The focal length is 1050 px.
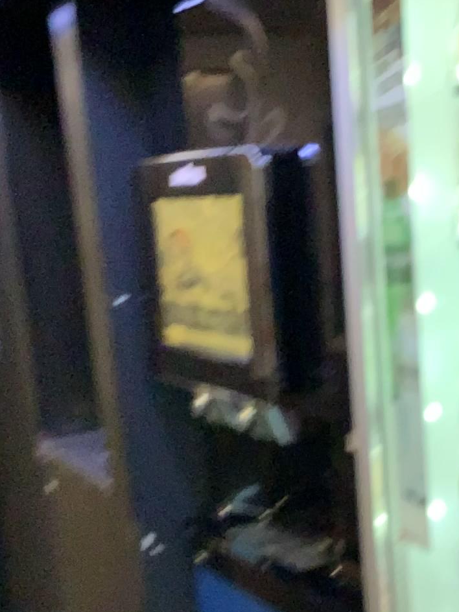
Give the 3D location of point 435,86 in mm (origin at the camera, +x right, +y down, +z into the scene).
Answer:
(286, -304, 1465)

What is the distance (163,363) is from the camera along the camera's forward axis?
191 centimetres

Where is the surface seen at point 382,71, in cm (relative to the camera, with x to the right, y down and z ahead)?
(21, -33, 148)

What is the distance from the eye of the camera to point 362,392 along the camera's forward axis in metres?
1.43

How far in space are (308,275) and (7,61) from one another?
1.31 metres

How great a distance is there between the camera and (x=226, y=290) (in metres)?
1.74

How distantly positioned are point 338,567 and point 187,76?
874 millimetres

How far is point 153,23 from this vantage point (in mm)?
2073

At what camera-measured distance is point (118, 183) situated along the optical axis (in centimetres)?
210

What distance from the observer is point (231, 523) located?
7.13 ft

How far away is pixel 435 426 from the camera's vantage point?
153 centimetres

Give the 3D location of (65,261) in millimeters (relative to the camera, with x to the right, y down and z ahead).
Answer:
(-403, -109, 2617)

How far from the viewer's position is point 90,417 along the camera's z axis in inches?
99.2

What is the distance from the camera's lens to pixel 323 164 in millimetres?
1435
